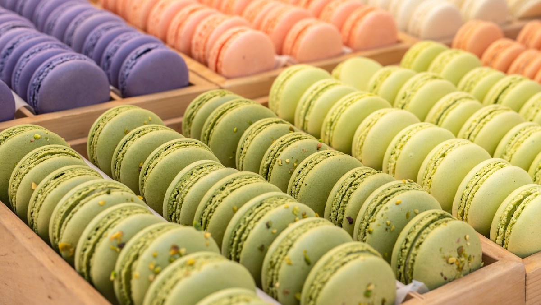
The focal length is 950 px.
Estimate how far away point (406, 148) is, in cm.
51.6
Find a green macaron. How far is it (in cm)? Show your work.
Location: (259, 229)
Opposite edges: (230, 258), (291, 197)
Apparent size = √((291 - 230)² + (258 - 197)²) = 86 px
Actual size ≈ 3.8 cm
Depth = focal length × actual size / apparent size = 950 × 3.8 / 86 = 42.0 cm
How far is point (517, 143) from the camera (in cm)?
53.1
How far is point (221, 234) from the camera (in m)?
0.441
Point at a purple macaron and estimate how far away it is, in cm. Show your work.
Location: (67, 84)
Opposite edges: (27, 91), (106, 77)
Apparent size = √((106 - 27)² + (91 - 77)²) = 80 px
Actual size ≈ 4.9 cm
Depth = focal length × actual size / apparent size = 950 × 4.9 / 80 = 58.2 cm
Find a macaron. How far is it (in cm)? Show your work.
Location: (83, 212)
Opposite edges: (51, 241), (119, 182)
Apparent size = √((119 - 51)² + (241 - 182)²) = 90 px
Actual size ≈ 4.1 cm
Depth = focal length × actual size / apparent size = 950 × 4.1 / 90 = 43.3 cm
